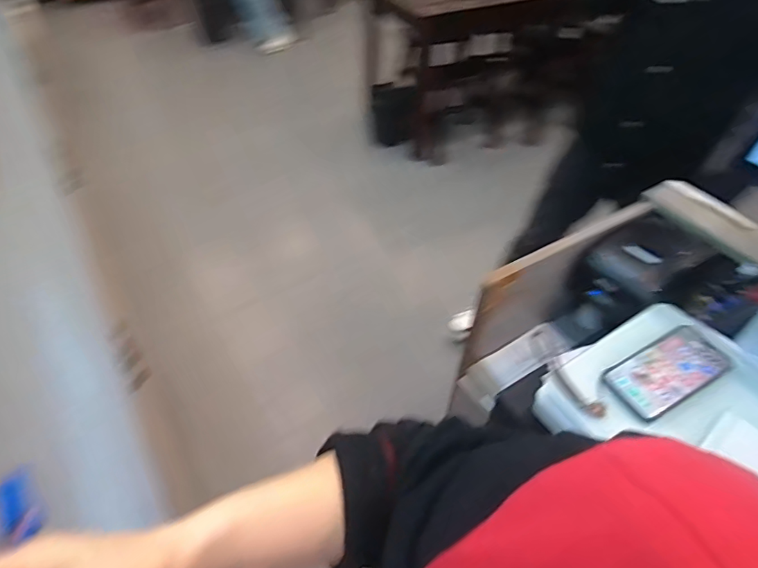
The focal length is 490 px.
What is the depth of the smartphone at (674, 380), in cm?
63.2
